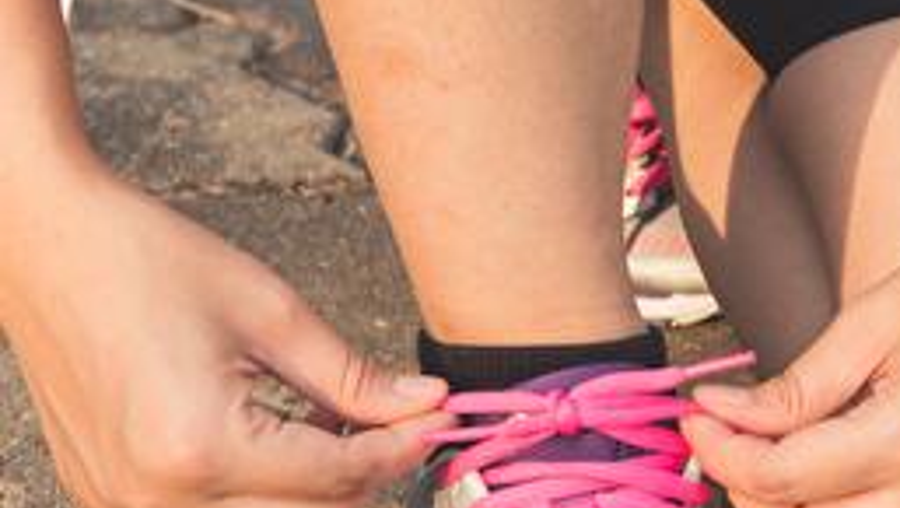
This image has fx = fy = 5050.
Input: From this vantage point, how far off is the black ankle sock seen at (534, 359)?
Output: 1.35 m
